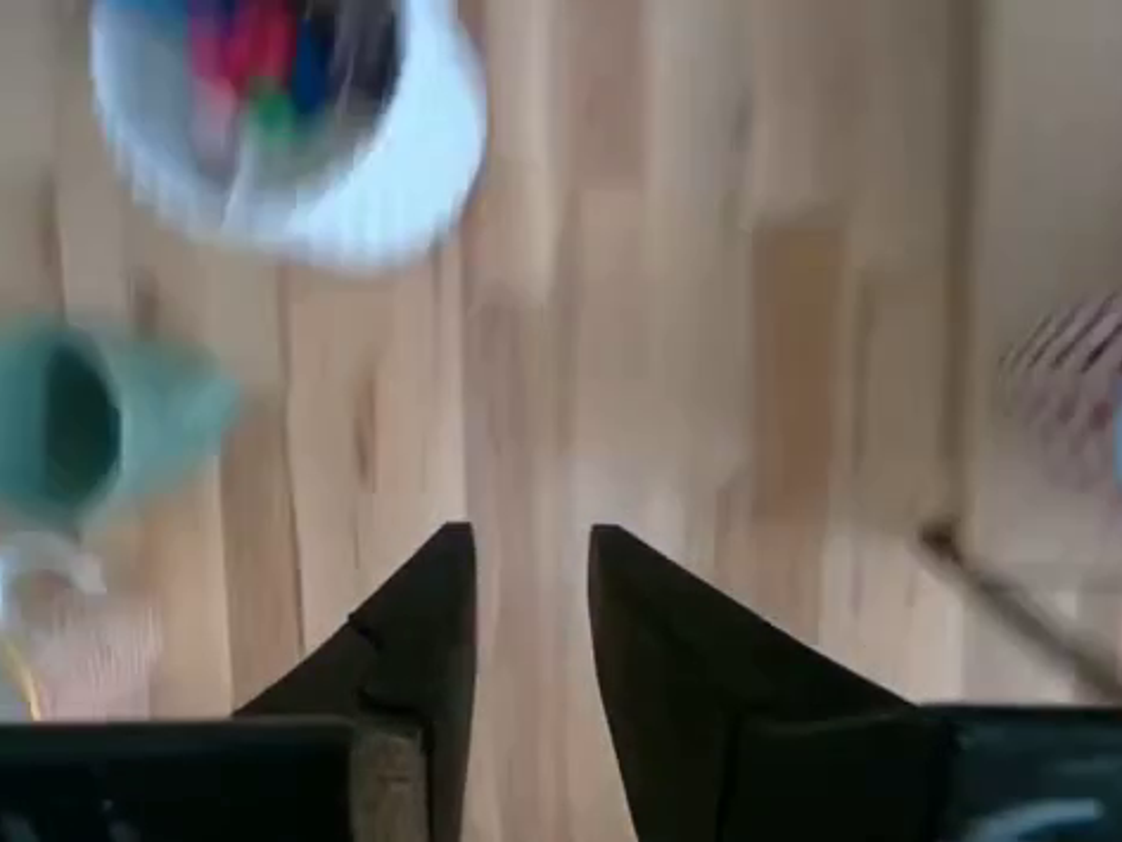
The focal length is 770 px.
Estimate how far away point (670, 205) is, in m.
0.345
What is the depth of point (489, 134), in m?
0.359
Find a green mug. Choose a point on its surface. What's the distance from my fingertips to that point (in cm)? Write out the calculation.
Where the fingertips would meet: at (537, 561), depth ≈ 10.9 cm
Green mug: at (55, 387), depth ≈ 36.9 cm
Ahead = object depth - fingertip depth = 36.9 - 10.9 = 26.0 cm
Right of the fingertips ≈ -20.7 cm
Down from the fingertips ≈ -3.9 cm
Distance = √(ahead² + right² + down²) = √(26.0² + (-20.7)² + (-3.9)²) = 33.5 cm
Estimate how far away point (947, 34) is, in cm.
31.4
